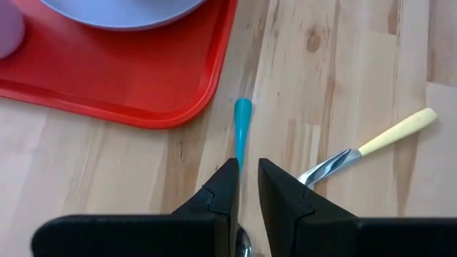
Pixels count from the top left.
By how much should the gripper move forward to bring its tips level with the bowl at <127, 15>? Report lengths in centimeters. 21 centimeters
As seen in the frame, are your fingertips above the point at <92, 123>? no
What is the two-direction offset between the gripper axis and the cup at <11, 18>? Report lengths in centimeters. 24 centimeters to the left, then 8 centimeters up
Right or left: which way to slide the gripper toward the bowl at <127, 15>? left
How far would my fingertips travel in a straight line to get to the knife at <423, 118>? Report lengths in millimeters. 276 millimeters
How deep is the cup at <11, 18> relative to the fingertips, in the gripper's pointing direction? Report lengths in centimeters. 17 centimeters
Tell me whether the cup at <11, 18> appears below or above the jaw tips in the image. above
